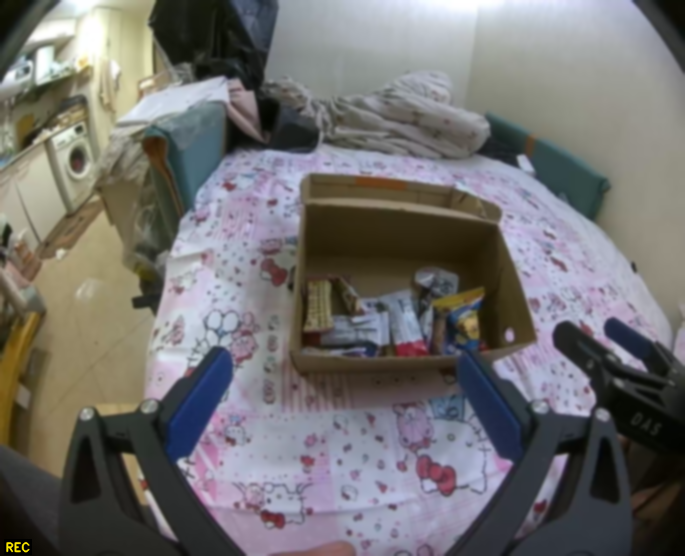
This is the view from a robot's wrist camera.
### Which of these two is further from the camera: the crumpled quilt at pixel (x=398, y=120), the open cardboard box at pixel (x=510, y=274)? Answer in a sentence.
Of the pair the crumpled quilt at pixel (x=398, y=120) and the open cardboard box at pixel (x=510, y=274), the one farther out is the crumpled quilt.

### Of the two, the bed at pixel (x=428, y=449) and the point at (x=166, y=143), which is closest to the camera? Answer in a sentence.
Of the bed at pixel (x=428, y=449) and the point at (x=166, y=143), the lower depth value goes to the bed at pixel (x=428, y=449).

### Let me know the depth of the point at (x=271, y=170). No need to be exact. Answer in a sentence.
The distance from the camera to the point at (x=271, y=170) comes out to 708 millimeters.

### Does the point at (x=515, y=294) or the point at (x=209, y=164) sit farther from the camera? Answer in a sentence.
Of the point at (x=515, y=294) and the point at (x=209, y=164), the one with the larger depth is the point at (x=209, y=164).

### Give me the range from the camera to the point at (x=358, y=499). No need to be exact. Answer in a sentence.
From the look of it, the point at (x=358, y=499) is 189 millimeters from the camera.

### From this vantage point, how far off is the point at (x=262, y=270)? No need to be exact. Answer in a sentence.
In this image, the depth of the point at (x=262, y=270) is roughly 410 millimeters.

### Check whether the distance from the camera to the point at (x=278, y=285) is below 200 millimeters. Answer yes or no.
No.

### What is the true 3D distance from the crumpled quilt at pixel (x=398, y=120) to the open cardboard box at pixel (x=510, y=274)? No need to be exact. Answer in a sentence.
The open cardboard box at pixel (x=510, y=274) lies at a distance from the crumpled quilt at pixel (x=398, y=120) of about 883 millimeters.

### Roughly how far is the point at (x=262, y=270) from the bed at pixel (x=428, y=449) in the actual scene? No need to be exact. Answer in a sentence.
The vector from the point at (x=262, y=270) to the bed at pixel (x=428, y=449) has a length of 349 millimeters.

